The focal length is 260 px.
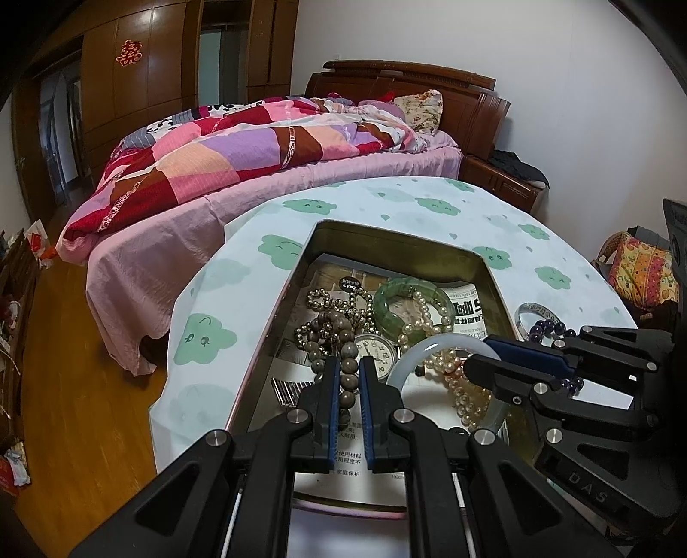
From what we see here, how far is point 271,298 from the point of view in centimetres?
19.6

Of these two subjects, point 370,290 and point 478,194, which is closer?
point 370,290

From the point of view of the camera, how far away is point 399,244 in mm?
215

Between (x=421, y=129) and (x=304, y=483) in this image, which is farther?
(x=421, y=129)

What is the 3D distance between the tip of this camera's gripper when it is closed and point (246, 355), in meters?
0.069

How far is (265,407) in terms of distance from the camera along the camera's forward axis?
13.2cm

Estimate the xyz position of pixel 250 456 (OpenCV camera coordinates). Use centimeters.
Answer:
(-2.8, 4.7, 6.3)

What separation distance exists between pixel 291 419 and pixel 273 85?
11.884 ft

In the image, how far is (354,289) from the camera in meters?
0.215

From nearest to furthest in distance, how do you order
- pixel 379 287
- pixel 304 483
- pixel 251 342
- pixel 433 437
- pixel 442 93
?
1. pixel 433 437
2. pixel 304 483
3. pixel 251 342
4. pixel 379 287
5. pixel 442 93

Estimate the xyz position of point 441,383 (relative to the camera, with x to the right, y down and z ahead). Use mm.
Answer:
(62, 58, 159)

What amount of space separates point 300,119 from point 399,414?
1.205 meters

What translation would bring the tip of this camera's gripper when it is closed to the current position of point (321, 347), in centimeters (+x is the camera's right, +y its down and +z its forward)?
(-1.5, -0.2, 3.4)

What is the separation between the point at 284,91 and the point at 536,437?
148.13 inches

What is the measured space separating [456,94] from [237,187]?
1596mm

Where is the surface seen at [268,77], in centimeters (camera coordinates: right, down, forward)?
(-94.4, -263.1, 227.3)

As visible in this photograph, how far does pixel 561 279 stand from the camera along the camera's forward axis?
0.272m

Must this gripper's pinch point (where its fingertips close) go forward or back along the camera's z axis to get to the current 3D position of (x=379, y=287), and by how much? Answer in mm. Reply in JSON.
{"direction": "forward", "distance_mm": 75}

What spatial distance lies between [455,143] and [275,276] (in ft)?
5.667

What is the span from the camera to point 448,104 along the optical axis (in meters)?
1.334

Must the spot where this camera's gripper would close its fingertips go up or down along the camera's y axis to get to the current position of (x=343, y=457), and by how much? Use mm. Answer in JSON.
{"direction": "down", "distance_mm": 48}

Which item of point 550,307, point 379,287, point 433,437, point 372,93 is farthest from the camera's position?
point 372,93

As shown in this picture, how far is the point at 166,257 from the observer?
58.9 centimetres

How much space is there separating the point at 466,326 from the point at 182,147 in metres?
0.902

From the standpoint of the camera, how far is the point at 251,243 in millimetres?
241

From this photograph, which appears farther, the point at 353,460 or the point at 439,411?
the point at 439,411

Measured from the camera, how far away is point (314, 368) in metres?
0.153
